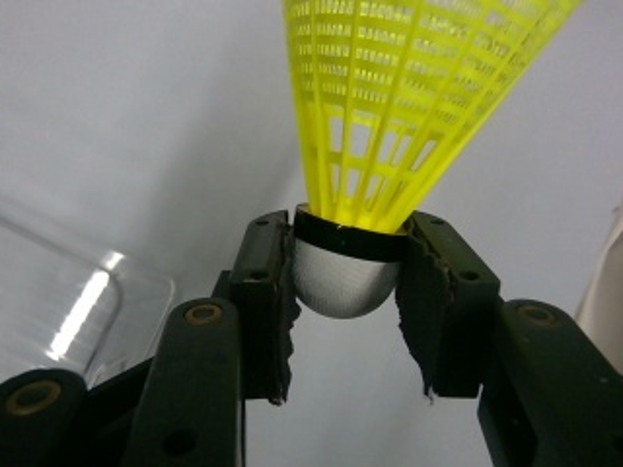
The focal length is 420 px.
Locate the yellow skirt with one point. (400,107)
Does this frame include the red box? Nope.
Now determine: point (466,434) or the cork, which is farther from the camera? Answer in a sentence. Ranking point (466,434) and the cork by depth, the farther comes out as point (466,434).
